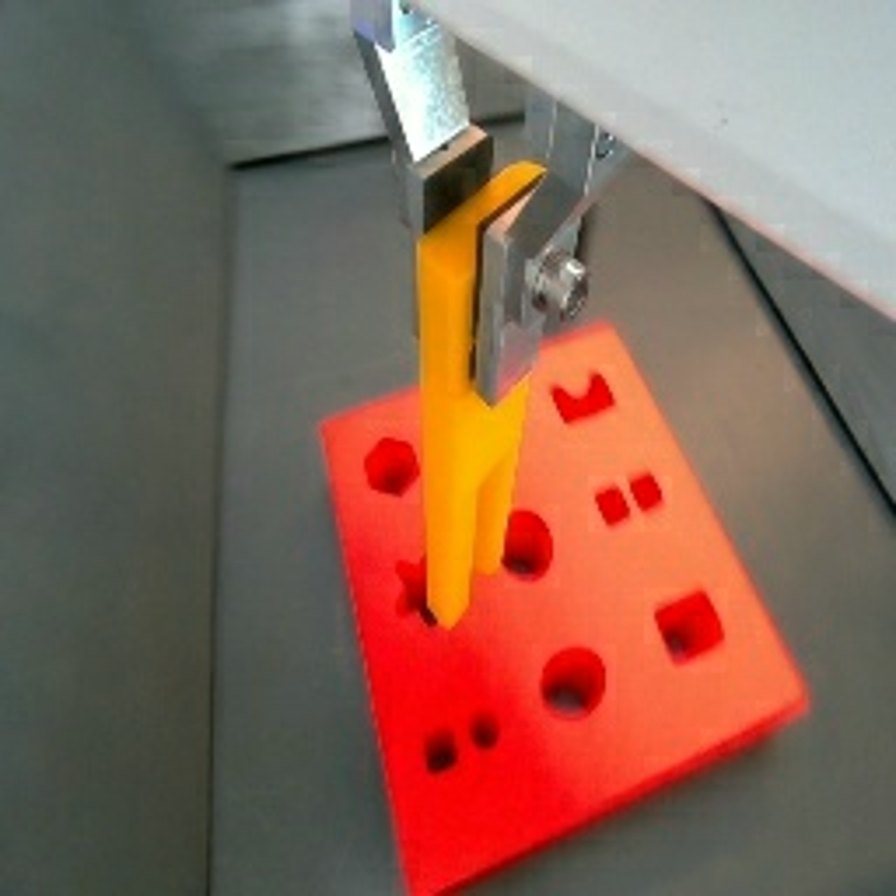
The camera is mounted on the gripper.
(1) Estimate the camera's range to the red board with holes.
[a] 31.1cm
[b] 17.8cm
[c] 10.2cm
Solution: [a]
